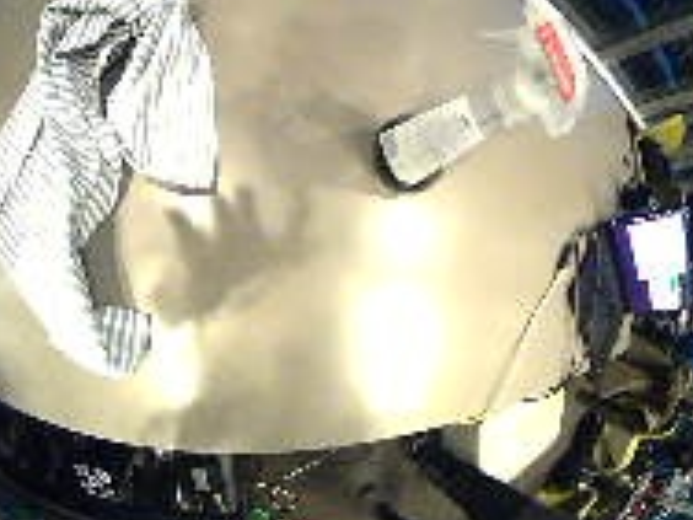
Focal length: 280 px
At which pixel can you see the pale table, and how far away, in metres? x=359, y=341, 0.309 m
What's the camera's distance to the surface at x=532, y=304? 0.416 m
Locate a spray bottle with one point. x=466, y=127
